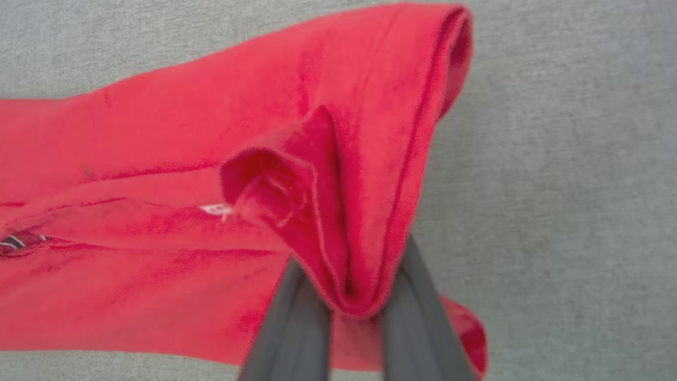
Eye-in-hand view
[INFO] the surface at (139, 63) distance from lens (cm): 21
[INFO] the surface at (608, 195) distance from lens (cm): 15
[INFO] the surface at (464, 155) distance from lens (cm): 16
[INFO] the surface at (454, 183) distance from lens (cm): 16
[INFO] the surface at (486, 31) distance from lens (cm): 16
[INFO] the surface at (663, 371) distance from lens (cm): 14
